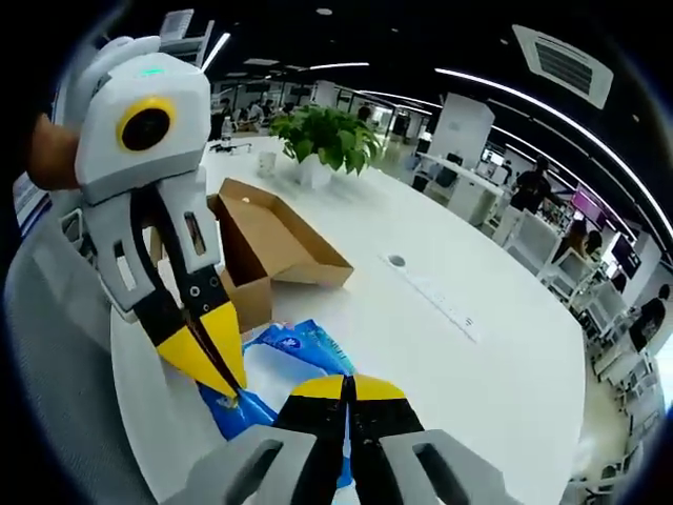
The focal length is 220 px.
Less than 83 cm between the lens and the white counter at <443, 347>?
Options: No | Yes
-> Yes
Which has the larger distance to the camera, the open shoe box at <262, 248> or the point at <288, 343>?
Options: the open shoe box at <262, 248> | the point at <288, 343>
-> the open shoe box at <262, 248>
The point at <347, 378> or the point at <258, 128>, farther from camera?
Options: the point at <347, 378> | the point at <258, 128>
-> the point at <258, 128>
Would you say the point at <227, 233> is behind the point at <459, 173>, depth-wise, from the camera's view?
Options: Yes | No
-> No
